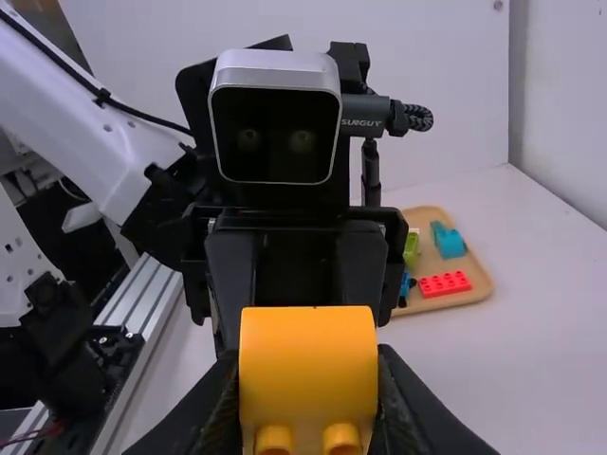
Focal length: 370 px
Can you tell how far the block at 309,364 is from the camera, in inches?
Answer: 3.3
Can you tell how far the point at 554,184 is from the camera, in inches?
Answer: 27.2
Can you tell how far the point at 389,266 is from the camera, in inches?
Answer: 6.7
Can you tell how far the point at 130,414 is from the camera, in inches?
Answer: 17.8
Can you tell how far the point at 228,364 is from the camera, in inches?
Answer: 3.2
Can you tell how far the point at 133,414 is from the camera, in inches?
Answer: 17.8
